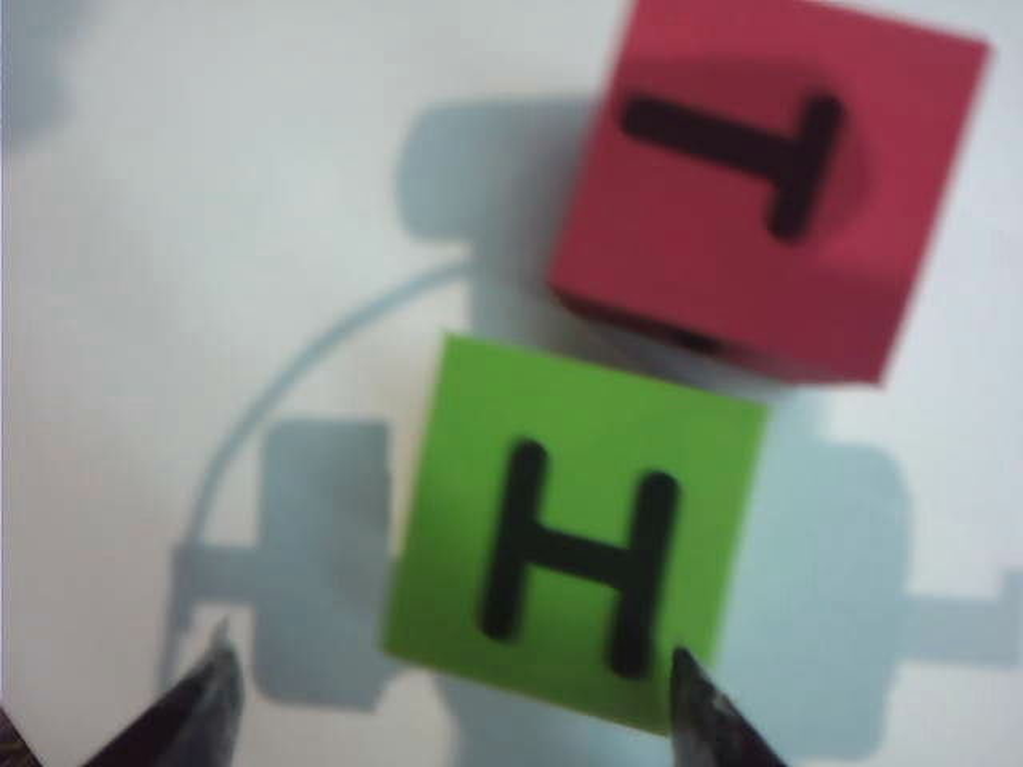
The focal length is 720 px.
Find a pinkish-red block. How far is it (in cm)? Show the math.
Pixel: (768, 182)
Endpoints: (596, 119), (934, 228)
Apparent size = sqrt((934 - 596)^2 + (228 - 119)^2) = 355 px
True size: about 5.1 cm
Distance from the camera = focal length * true size / apparent size = 720 * 5.1 / 355 = 10.3 cm
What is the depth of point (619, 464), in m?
0.11
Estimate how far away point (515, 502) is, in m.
0.11
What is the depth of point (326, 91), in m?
0.17
